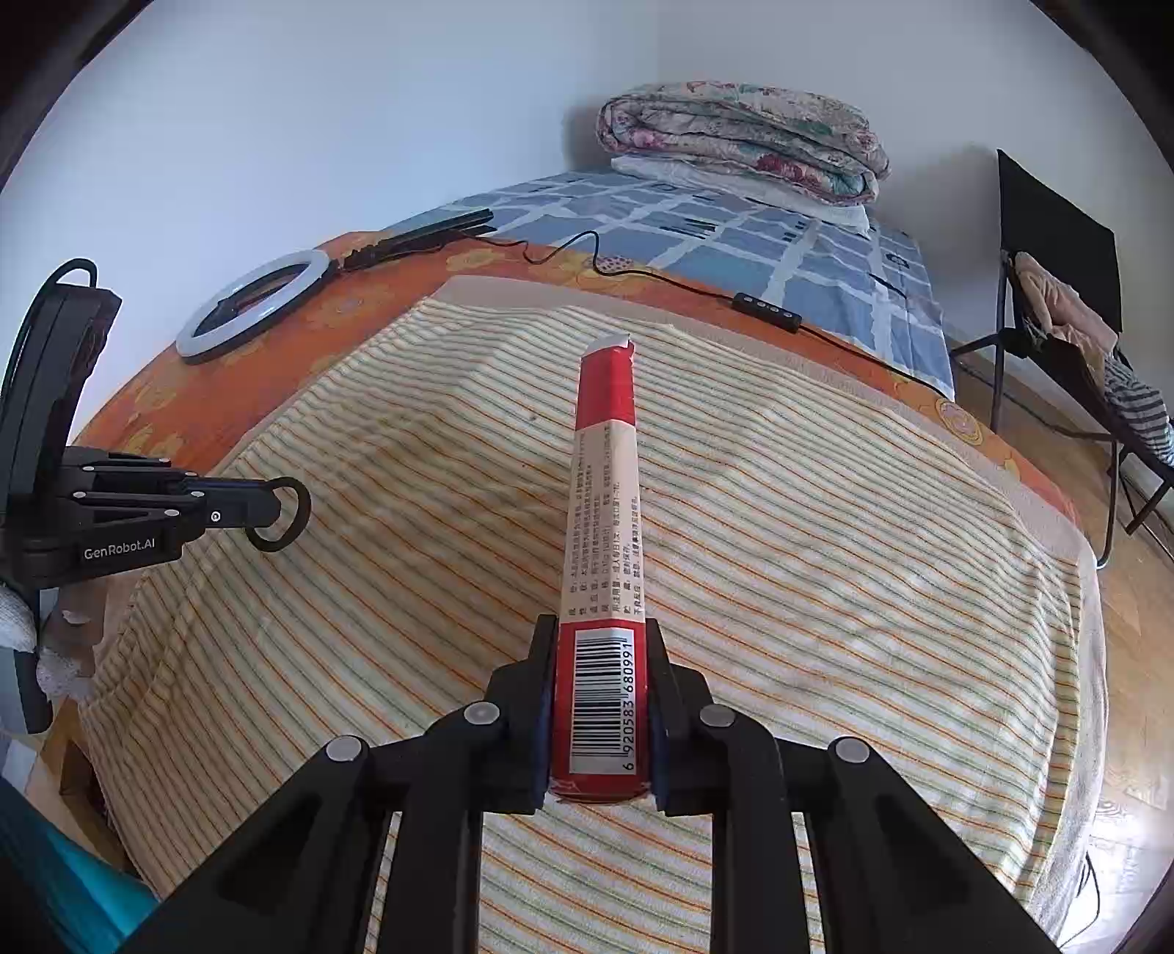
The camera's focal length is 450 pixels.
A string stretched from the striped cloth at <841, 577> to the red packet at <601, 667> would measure 15.9 centimetres.
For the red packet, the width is 1.9 centimetres.
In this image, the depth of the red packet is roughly 9.0 centimetres.
